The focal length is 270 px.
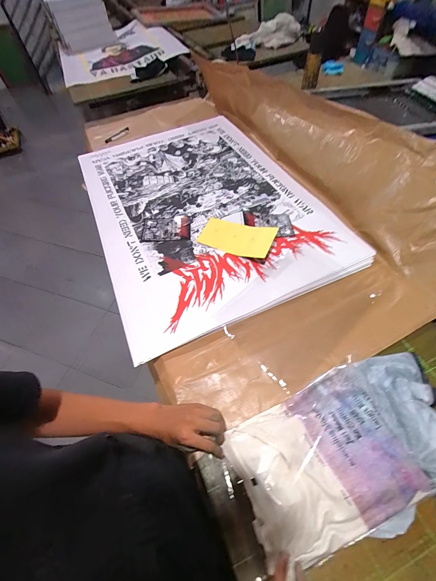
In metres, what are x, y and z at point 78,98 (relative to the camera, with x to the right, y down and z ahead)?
(-0.800, -1.095, 1.515)

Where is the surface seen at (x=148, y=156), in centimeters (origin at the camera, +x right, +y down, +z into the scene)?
(-26.2, -50.8, 100.4)

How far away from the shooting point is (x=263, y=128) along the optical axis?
105.2 centimetres

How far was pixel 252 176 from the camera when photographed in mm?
914

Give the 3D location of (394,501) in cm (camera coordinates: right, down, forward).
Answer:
(27.0, 32.2, 40.4)

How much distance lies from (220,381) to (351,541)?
31.3cm

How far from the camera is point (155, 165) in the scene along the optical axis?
974mm

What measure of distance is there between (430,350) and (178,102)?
4.587ft

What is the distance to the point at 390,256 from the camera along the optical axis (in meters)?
0.691

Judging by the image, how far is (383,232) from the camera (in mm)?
702

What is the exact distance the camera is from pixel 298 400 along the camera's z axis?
49.9cm

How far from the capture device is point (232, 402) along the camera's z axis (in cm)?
53.4

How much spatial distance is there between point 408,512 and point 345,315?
0.355 m

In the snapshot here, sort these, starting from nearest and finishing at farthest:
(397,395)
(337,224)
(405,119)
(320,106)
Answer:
(397,395)
(337,224)
(320,106)
(405,119)

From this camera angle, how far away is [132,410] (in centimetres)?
46.1

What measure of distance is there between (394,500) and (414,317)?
373mm

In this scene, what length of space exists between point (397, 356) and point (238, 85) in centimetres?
107.1

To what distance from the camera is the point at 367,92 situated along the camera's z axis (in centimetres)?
118.6

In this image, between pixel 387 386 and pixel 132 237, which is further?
pixel 132 237

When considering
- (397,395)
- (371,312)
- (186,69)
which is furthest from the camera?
(186,69)

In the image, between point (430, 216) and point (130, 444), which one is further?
point (430, 216)

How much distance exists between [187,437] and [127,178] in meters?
0.857

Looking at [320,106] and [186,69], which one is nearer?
[320,106]
